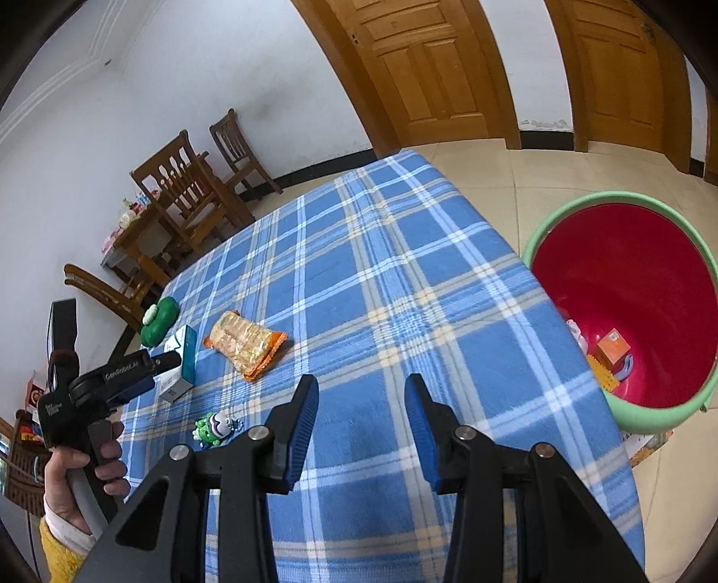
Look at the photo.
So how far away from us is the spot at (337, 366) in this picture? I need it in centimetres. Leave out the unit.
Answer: 19.1
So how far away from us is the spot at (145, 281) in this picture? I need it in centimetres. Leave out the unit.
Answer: 139.8
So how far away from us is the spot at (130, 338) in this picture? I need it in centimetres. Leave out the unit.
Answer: 199.2
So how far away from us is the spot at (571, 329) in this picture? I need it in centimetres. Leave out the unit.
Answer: 33.5
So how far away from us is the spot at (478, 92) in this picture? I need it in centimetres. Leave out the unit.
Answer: 118.8
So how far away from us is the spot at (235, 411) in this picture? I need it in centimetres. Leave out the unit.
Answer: 20.5
